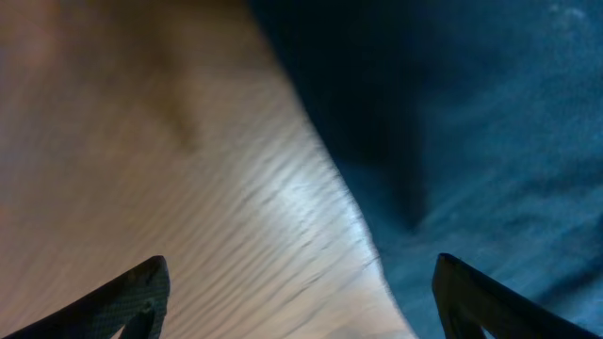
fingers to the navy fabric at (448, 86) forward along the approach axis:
36 millimeters
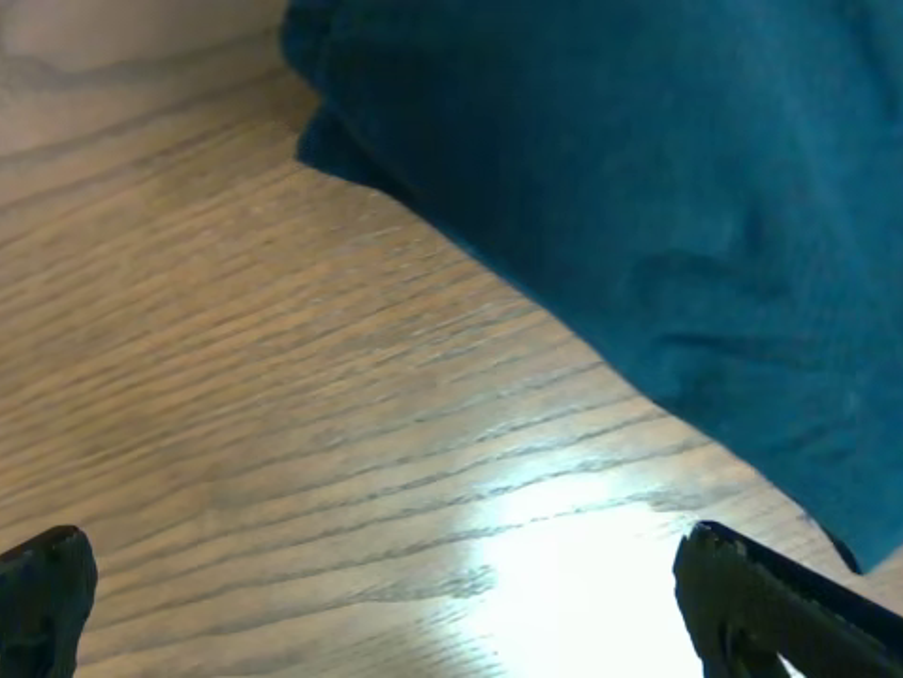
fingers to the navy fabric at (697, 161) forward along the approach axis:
133 millimeters
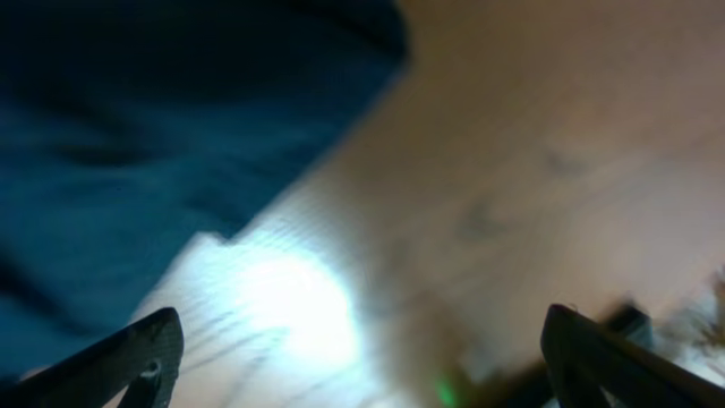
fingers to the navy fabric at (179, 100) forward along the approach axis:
111 millimeters
